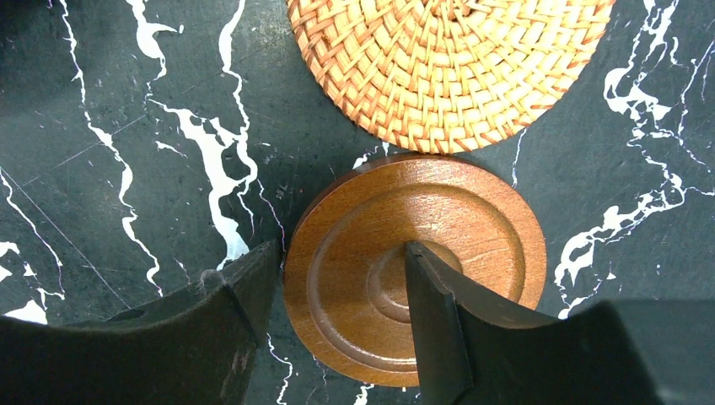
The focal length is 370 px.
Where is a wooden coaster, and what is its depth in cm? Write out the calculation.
Location: (425, 198)
Edges: (297, 335), (515, 191)
Apparent span = √((515 - 297)² + (335 - 191)²) = 261 px
Real span ≈ 10.5 cm
Depth = focal length · real span / apparent span = 370 · 10.5 / 261 = 14.9 cm
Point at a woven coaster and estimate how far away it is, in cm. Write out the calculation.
Location: (443, 72)
Edges: (314, 76), (577, 76)
Apparent span = 577 - 314 = 263 px
Real span ≈ 8.9 cm
Depth = focal length · real span / apparent span = 370 · 8.9 / 263 = 12.5 cm
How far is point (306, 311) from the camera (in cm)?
15.1
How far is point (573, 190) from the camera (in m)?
0.151
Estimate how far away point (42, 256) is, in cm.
14.7
